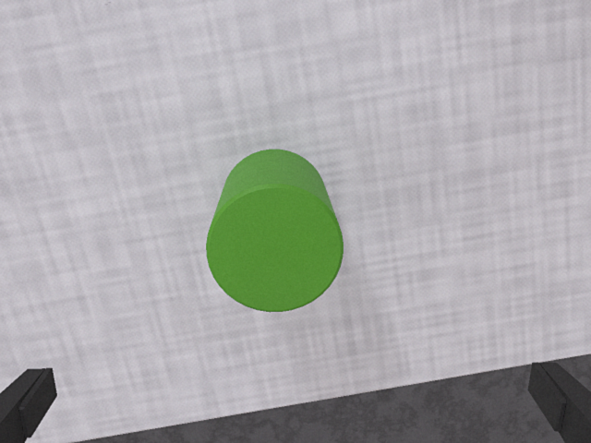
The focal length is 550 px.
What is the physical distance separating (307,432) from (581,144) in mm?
1135

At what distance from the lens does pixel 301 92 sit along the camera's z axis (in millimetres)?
199

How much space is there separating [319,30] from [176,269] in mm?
105

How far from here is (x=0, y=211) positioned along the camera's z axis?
208 millimetres

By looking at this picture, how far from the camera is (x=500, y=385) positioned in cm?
120.9

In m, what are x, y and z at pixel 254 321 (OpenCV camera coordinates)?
(-0.017, 0.041, 0.227)

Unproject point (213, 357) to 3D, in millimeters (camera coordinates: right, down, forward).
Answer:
(-34, 57, 231)

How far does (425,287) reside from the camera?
0.225m

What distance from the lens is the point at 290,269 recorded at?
6.31 inches

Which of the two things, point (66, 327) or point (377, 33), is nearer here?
point (377, 33)

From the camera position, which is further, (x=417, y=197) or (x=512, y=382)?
(x=512, y=382)

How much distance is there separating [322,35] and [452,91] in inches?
2.03

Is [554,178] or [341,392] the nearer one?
[554,178]

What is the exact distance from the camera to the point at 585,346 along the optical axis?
0.775 feet

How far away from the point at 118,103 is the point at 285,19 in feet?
0.218

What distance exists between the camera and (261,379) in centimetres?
23.5

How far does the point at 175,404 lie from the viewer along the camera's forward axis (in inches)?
9.34

